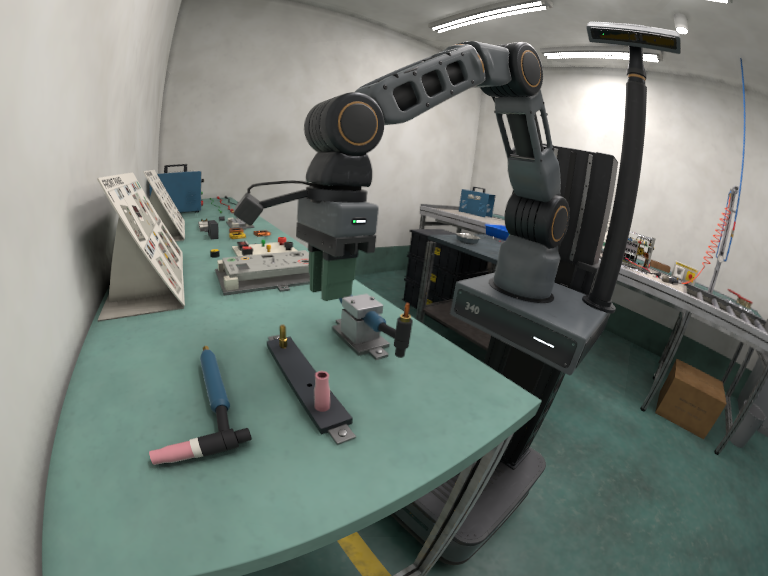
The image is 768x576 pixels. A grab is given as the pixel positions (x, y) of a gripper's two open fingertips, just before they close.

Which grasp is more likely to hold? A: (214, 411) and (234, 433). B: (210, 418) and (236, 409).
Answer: B

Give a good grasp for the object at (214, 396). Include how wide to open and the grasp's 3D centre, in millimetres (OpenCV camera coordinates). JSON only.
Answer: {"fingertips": [[200, 402], [234, 393]], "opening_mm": 46, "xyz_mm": [-203, 134, 334]}

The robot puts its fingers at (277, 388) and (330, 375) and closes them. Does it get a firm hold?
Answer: Yes

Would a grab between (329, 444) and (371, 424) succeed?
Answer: No

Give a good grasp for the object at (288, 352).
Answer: [[278, 391], [331, 377]]

